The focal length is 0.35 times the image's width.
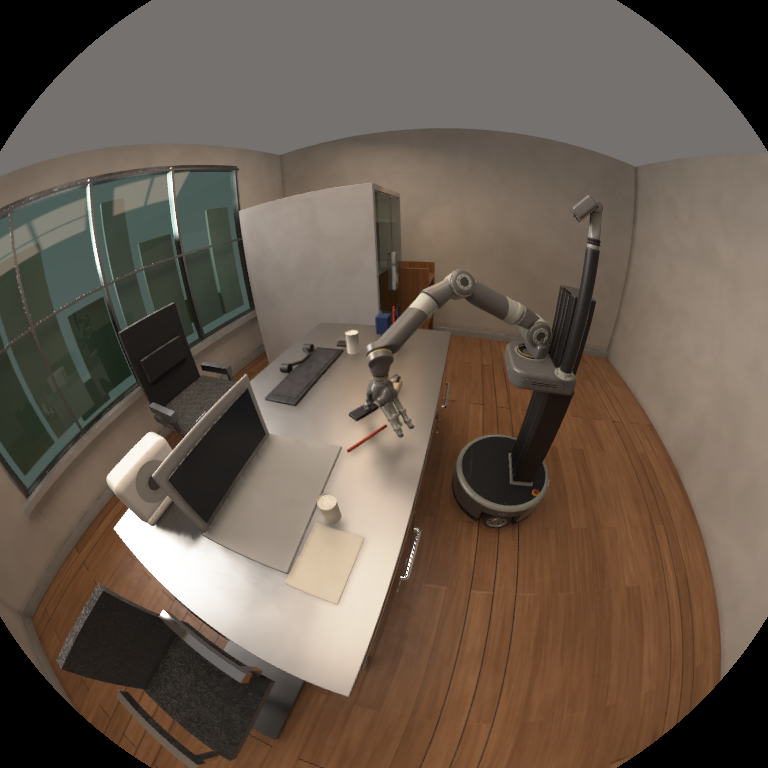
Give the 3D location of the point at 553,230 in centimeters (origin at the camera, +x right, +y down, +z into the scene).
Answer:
(210.0, -190.2, 251.4)

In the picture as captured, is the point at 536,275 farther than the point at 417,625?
Yes

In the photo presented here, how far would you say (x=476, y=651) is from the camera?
785 millimetres

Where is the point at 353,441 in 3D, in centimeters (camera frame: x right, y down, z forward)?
(-11.9, 22.4, 103.6)

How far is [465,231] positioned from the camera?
290.2 cm

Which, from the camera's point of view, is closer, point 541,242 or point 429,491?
point 429,491

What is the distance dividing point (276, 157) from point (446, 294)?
155.61 inches

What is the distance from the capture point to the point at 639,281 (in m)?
2.123

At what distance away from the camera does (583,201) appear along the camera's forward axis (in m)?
0.500

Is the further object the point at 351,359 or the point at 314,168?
the point at 314,168

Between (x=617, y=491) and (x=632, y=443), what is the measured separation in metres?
0.703

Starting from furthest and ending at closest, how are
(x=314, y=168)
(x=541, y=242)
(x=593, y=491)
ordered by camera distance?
(x=314, y=168) → (x=541, y=242) → (x=593, y=491)

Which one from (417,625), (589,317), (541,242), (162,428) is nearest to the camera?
(589,317)

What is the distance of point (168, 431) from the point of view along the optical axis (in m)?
2.110

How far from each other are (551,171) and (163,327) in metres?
4.292

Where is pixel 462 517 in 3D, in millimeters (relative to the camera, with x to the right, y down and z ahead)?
(481, 818, 1473)

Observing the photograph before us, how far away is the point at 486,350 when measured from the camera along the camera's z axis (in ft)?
10.727

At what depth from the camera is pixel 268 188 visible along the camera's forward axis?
2850mm

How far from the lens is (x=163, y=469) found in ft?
1.718

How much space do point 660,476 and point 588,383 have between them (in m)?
1.448

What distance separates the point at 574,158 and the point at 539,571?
13.545ft

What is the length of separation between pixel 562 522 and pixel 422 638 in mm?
1106

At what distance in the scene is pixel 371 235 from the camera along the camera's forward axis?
5.959 feet
